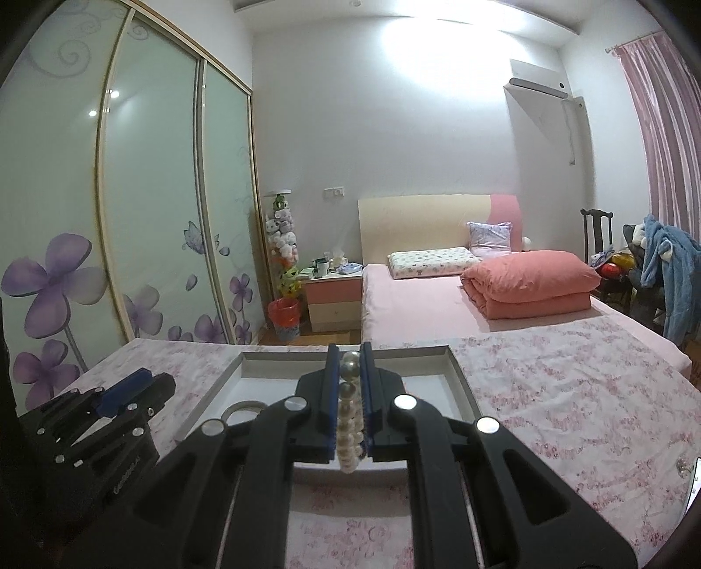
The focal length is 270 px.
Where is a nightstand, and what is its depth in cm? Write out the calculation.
Position in the image: (334, 297)
Edge pixels: (331, 273), (335, 330)
Span in the image = √((335 - 331)² + (330 - 273)²) = 57 px
Actual span ≈ 47.3 cm
Distance from the camera = focal length · actual span / span in the image = 270 · 47.3 / 57 = 224.1 cm
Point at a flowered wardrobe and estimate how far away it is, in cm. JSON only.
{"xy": [130, 232], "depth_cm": 87.5}
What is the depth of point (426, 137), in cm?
205.9
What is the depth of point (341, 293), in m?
2.11
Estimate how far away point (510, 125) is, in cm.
192.9
